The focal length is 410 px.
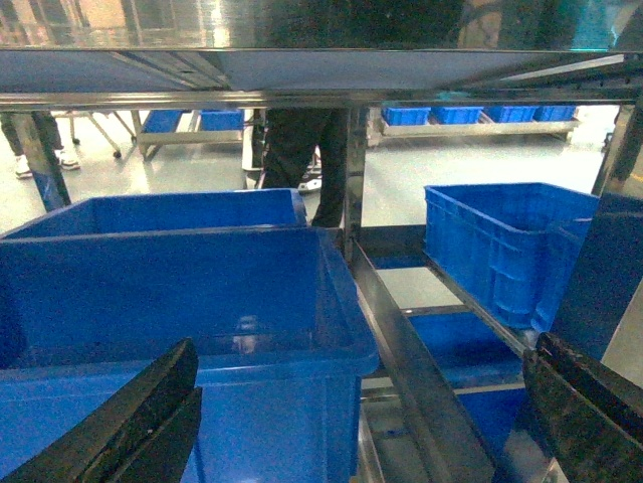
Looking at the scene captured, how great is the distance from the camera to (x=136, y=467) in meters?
0.08

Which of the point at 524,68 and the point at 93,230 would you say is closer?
the point at 524,68

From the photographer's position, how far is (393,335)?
613 millimetres

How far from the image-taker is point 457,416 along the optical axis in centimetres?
41.8

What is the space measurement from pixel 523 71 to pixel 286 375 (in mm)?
240

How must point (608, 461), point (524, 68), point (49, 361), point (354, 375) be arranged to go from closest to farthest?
point (608, 461) < point (524, 68) < point (354, 375) < point (49, 361)

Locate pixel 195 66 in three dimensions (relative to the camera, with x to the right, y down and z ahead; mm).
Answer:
(-59, -81, 177)

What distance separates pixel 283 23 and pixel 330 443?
306 mm

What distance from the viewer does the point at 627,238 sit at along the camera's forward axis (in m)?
0.18

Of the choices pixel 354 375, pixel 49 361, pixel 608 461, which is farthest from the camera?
pixel 49 361

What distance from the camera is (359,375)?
28.5 cm

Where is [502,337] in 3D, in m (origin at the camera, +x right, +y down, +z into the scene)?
(0.279, 0.140, 0.659)

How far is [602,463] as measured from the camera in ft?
0.24

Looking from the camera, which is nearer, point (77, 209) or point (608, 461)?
point (608, 461)

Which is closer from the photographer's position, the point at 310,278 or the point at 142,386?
the point at 142,386

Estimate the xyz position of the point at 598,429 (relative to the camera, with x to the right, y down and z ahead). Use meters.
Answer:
(0.049, 0.033, 0.075)

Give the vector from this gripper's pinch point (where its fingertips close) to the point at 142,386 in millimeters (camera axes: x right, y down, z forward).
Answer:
(-47, 5, -19)

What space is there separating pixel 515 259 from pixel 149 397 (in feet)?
2.00

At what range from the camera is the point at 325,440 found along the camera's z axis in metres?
0.32

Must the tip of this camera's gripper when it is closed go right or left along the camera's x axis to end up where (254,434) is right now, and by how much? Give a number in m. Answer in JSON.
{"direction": "left", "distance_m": 0.069}

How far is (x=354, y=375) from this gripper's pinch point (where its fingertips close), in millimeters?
195

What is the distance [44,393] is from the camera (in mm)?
264

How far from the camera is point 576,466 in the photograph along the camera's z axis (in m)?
0.08

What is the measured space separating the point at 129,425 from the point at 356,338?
243 millimetres

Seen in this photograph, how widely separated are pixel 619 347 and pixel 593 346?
0.037 feet

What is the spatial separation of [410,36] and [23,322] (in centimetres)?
68.3

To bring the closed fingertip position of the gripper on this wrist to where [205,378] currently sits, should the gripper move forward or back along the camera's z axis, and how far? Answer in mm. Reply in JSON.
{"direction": "forward", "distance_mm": 169}
